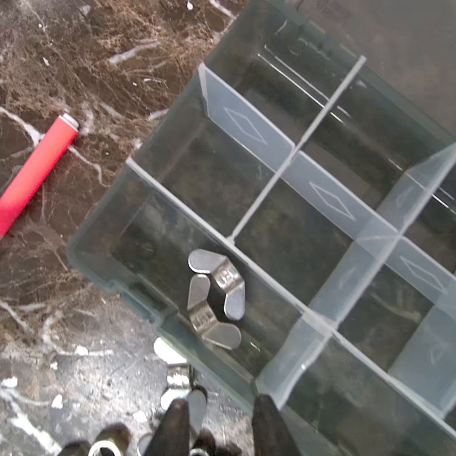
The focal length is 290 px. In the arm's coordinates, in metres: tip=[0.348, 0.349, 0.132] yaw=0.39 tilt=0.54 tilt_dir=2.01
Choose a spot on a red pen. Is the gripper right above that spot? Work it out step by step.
Red pen: pixel (60, 136)
Where the gripper would land: (223, 340)
Gap right in the picture ≈ -0.120 m
Gap up in the picture ≈ 0.138 m
Picture right, in the arm's axes = (cos(yaw), sin(yaw)) = (cos(0.39), sin(0.39)) = (0.925, 0.380)
Picture up, in the arm's axes = (-sin(yaw), cos(yaw)) = (-0.380, 0.925)
Move = gap right · picture right + gap up · picture up = -0.120 · (0.925, 0.380) + 0.138 · (-0.380, 0.925) = (-0.163, 0.082) m
Goal = tip + move = (0.348, 0.349) + (-0.163, 0.082) = (0.185, 0.431) m
Length of the move = √((-0.163)² + 0.082²) = 0.182 m
Lined up (within 0.02 m)? 0.182 ≥ 0.02, so no
